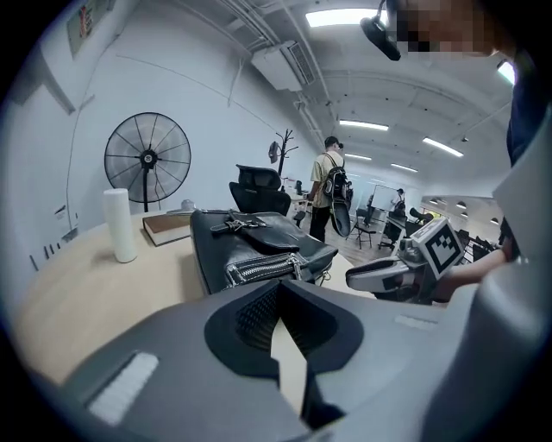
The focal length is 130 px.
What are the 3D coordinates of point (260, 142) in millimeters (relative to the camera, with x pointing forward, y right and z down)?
(2254, -317, -1396)

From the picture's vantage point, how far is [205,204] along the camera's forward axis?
5.505ft

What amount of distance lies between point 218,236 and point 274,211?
0.749m

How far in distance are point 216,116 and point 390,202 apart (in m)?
4.951

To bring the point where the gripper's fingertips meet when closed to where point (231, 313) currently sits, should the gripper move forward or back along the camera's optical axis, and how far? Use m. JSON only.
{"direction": "back", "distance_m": 0.055}

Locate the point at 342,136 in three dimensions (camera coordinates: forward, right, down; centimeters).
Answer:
(394.2, 233.1, -286.2)

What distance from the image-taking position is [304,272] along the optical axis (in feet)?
0.625

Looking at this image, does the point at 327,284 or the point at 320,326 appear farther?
the point at 327,284

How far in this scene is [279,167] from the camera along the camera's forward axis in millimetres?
1754

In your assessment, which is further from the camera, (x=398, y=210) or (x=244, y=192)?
(x=398, y=210)

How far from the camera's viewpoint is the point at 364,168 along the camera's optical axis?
4.502m

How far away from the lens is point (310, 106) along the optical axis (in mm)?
2516

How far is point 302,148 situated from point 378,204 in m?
3.043

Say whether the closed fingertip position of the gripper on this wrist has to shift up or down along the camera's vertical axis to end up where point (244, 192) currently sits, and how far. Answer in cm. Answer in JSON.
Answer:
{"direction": "up", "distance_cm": 23.1}

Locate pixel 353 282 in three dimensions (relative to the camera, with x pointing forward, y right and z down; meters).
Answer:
(0.190, 0.129, 0.113)

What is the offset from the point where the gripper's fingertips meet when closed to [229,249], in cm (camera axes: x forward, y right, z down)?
(6.2, -7.5, -0.8)

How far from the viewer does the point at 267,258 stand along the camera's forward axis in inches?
6.82

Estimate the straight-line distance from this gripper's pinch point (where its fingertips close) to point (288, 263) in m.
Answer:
0.071

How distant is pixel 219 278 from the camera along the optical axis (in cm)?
13.0

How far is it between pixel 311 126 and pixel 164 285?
417.9cm

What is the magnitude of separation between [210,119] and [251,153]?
0.898 meters

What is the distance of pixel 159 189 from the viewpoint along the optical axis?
3.110 feet

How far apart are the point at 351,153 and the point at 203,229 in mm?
5775

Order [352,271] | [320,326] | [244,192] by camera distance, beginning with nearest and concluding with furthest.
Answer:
[320,326] < [352,271] < [244,192]

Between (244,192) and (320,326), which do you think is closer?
(320,326)

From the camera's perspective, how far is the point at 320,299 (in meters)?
0.066

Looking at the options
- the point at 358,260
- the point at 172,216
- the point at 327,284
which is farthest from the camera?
the point at 358,260
